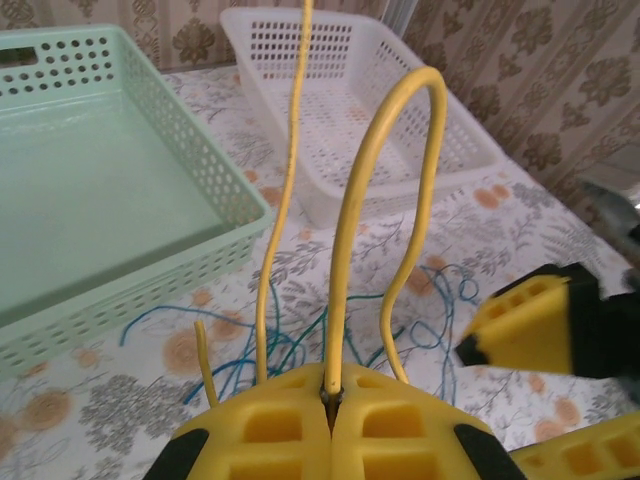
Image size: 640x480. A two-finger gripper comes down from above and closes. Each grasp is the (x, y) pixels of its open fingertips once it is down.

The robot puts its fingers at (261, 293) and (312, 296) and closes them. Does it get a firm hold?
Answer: No

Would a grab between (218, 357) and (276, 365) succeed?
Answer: No

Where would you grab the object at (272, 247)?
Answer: [[241, 287], [280, 296]]

